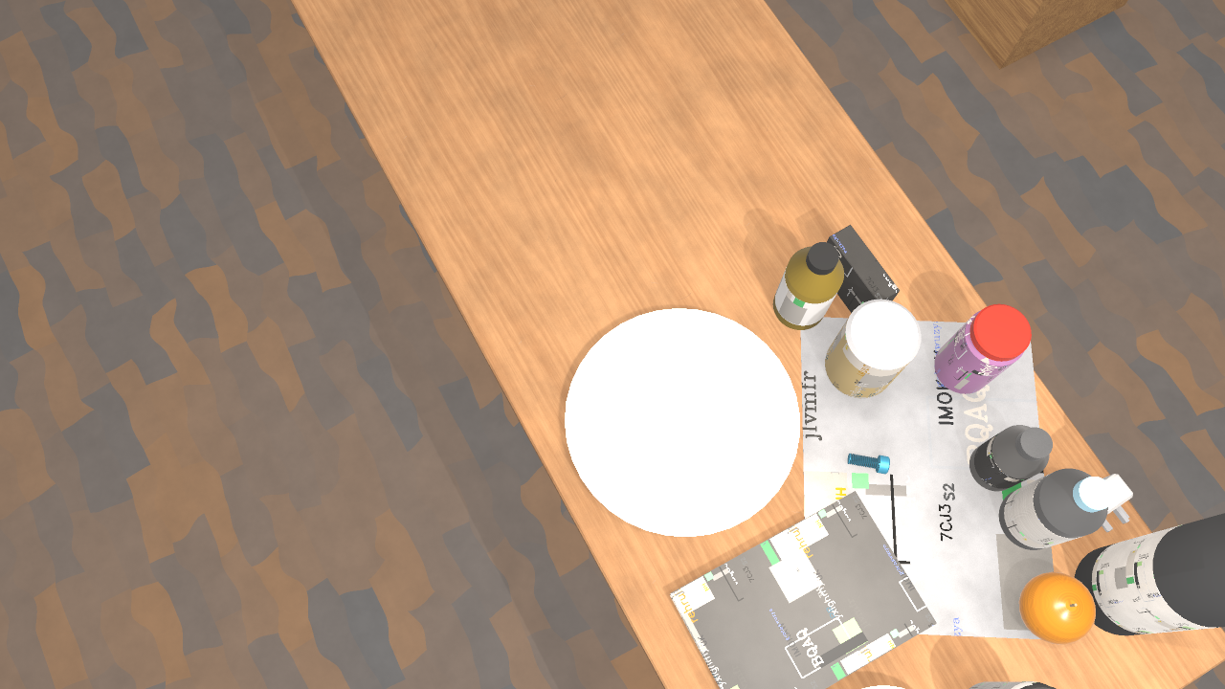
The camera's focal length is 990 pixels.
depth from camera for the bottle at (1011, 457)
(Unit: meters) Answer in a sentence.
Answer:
From the viewpoint of this photo, the bottle at (1011, 457) is 0.954 m away.
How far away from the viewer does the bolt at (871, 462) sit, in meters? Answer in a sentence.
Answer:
The distance between the lens and the bolt at (871, 462) is 1.029 m.
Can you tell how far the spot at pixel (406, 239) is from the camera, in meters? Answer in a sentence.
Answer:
Relative to the camera, the spot at pixel (406, 239) sits at a depth of 1.923 m.
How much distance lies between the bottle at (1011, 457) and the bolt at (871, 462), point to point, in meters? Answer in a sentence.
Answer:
The vector from the bottle at (1011, 457) to the bolt at (871, 462) has a length of 0.138 m.
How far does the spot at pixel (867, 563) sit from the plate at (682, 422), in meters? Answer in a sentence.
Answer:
Measured point to point, the plate at (682, 422) and the spot at pixel (867, 563) are 0.234 m apart.
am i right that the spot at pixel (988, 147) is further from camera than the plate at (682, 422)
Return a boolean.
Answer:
True
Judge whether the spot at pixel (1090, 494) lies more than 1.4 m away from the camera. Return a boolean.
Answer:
False
